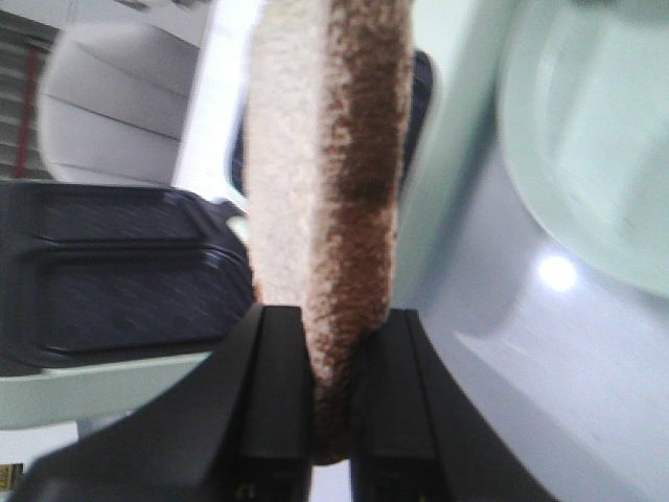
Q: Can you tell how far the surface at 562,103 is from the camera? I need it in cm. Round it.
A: 26 cm
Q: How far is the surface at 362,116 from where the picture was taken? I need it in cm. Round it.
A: 8 cm
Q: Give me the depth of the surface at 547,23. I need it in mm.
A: 268 mm
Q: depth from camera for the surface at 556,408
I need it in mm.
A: 249 mm
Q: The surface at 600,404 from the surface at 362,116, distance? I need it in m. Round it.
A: 0.21 m
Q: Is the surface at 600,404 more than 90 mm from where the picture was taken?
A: Yes
